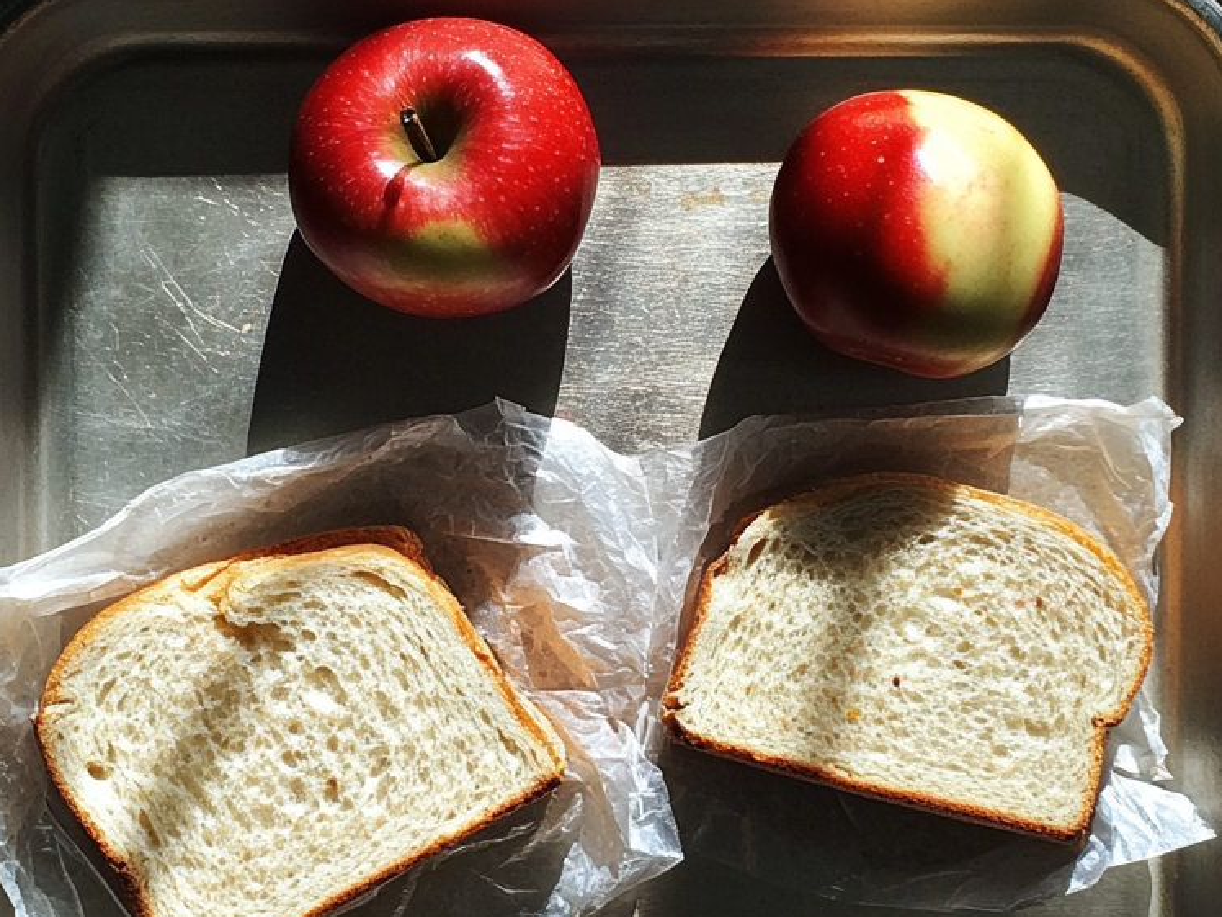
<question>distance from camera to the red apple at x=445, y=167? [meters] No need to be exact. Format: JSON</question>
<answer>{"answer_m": 0.46}</answer>
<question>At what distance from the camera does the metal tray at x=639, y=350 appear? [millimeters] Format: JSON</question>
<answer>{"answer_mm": 505}</answer>
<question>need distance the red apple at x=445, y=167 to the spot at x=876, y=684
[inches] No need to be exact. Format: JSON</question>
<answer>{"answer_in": 7}</answer>
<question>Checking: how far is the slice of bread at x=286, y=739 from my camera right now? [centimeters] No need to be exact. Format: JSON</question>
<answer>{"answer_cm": 49}</answer>
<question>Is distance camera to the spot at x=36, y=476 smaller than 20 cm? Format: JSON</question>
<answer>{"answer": false}</answer>
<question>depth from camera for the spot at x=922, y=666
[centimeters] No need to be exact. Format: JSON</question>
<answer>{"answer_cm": 49}</answer>
